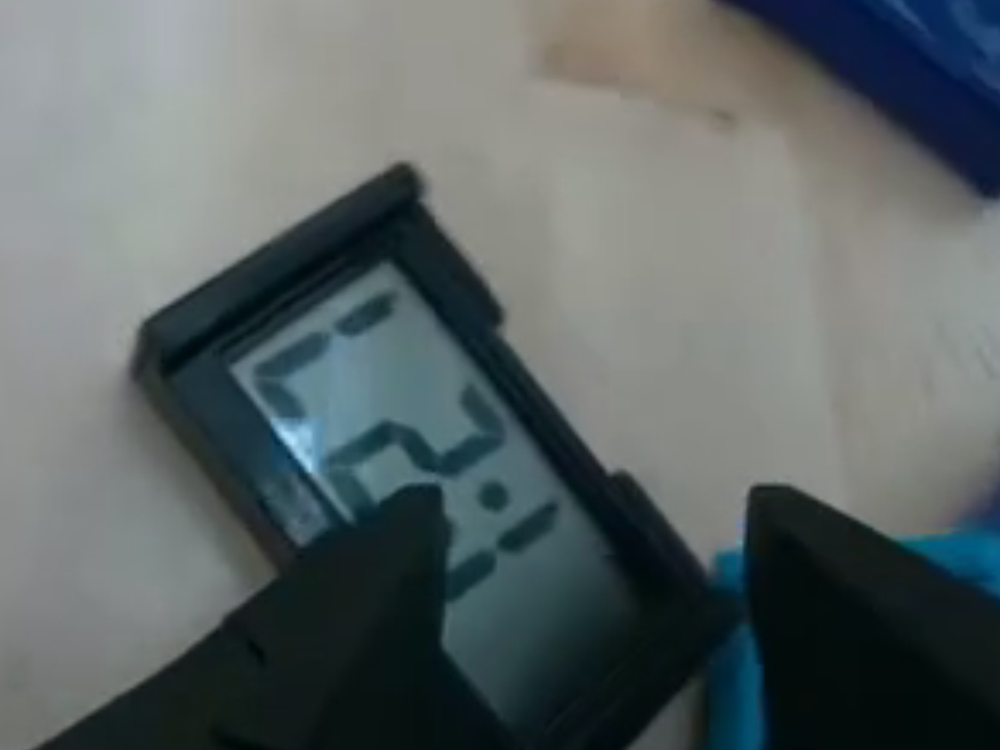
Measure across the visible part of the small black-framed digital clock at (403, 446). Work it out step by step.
Physical span ≈ 6.4 cm
Edges: (257, 251), (627, 744)
Span in pixels = √((627 - 257)² + (744 - 251)²) = 616 px
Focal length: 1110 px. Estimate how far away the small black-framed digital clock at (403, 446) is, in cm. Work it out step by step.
Distance from the camera = focal length × physical span / span in pixels = 1110 × 6.4 / 616 = 11.5 cm
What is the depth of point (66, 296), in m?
0.117
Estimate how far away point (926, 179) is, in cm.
17.6
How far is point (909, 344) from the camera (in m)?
0.163
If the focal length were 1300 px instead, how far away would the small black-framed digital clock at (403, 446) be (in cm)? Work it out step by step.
Distance from the camera = focal length × physical span / span in pixels = 1300 × 6.4 / 616 = 13.5 cm
